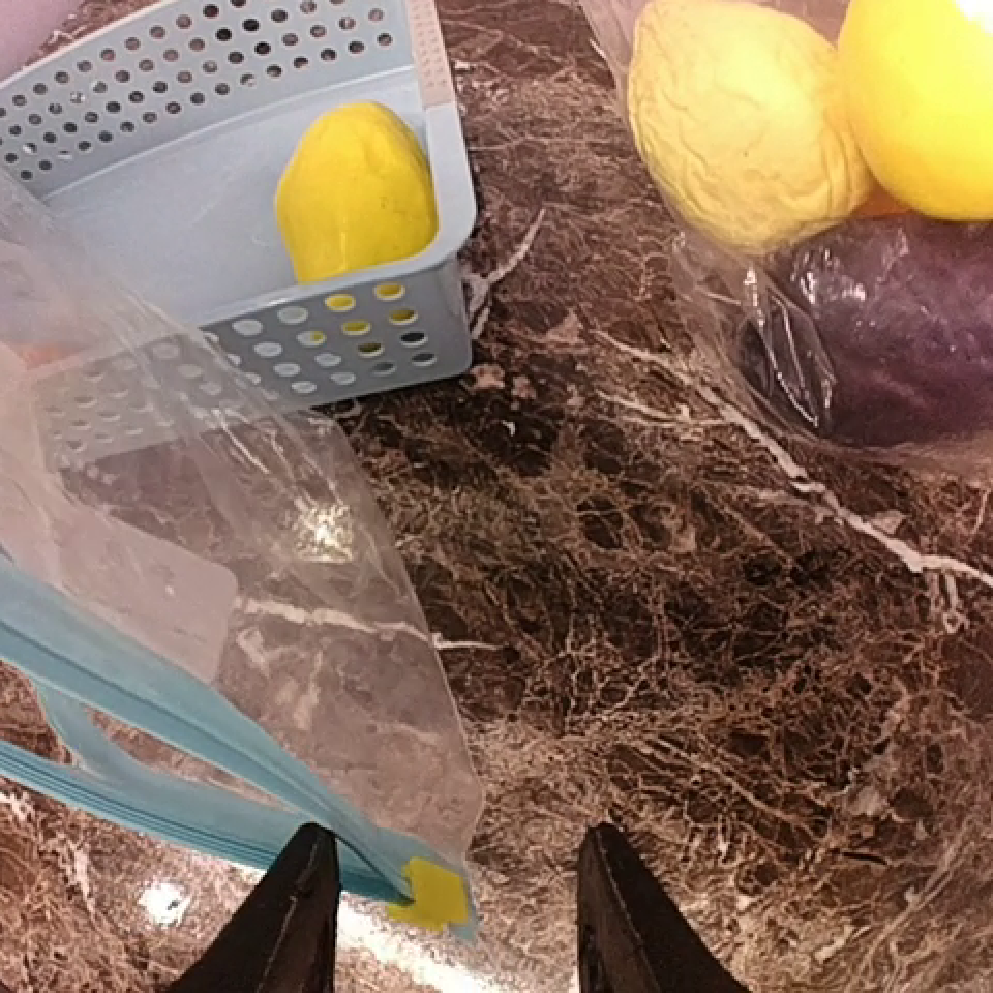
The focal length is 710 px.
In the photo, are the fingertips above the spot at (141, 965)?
yes
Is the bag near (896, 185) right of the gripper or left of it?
right
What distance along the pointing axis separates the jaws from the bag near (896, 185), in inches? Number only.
3.5
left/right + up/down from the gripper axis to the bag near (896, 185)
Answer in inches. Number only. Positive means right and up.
(4.0, 3.8)
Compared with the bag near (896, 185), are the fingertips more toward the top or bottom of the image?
bottom
